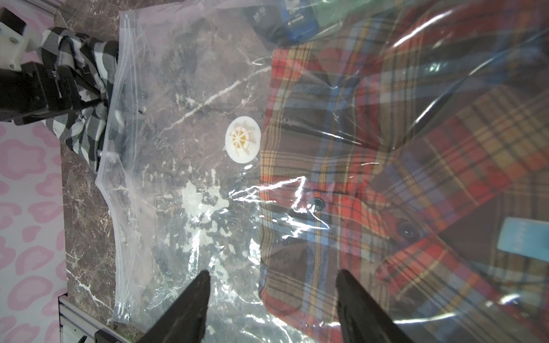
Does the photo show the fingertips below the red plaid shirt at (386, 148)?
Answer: Yes.
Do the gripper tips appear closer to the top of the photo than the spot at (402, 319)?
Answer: Yes.
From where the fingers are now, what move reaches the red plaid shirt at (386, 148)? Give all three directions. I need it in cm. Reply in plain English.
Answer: Using the gripper's own axes, the move from the fingertips to the red plaid shirt at (386, 148) is 8.5 cm to the right, 3.8 cm up and 7.5 cm forward.
